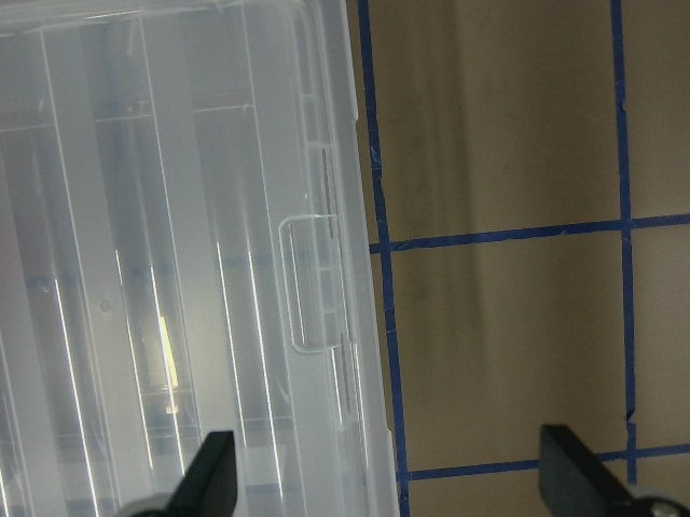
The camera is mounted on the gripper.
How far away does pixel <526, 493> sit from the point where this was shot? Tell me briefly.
The photo places pixel <526, 493> at a depth of 51.7 centimeters.
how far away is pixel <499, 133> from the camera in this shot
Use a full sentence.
From the viewpoint of this photo, pixel <499, 133> is 47.5 centimeters away.
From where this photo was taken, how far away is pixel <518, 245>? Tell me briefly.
The photo places pixel <518, 245> at a depth of 48.7 centimeters.
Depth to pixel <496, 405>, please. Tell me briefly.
The scene depth at pixel <496, 405> is 50.6 centimeters.
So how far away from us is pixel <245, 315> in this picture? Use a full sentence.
The distance from the camera to pixel <245, 315> comes out to 47.5 centimeters.
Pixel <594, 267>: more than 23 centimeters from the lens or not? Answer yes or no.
Yes.
